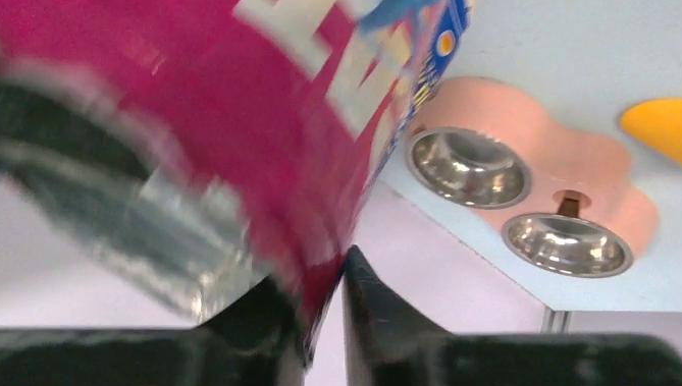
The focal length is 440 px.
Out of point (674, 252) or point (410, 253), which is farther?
point (410, 253)

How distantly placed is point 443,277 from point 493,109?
36.2 cm

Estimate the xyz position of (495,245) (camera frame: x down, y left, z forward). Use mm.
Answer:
(81, -237, 675)

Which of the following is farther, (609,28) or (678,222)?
(678,222)

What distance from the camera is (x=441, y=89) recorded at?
0.438m

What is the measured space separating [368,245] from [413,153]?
0.687 feet

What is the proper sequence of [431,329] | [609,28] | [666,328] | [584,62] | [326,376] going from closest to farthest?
[431,329] → [609,28] → [584,62] → [326,376] → [666,328]

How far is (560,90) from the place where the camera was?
39.1 cm

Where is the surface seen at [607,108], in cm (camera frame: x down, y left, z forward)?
(-7.4, -23.2, 38.5)

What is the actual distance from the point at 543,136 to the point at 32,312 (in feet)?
1.816

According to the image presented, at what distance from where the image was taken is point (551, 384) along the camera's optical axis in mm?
32

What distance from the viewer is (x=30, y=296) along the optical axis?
46.0 cm

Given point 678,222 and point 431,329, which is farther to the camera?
point 678,222

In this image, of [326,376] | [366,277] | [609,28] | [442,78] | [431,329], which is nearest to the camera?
[431,329]

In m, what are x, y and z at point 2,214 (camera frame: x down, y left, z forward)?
(0.023, 0.367, 0.462)

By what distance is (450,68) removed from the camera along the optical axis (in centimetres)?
42.4

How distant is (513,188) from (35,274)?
20.58 inches

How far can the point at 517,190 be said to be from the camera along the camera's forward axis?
456 mm

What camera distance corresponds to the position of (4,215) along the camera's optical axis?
0.463 meters

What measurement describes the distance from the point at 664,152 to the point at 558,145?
0.082 meters

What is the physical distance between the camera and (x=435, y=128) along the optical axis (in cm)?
42.9

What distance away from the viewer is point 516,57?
1.259 feet

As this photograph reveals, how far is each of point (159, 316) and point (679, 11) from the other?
561 millimetres
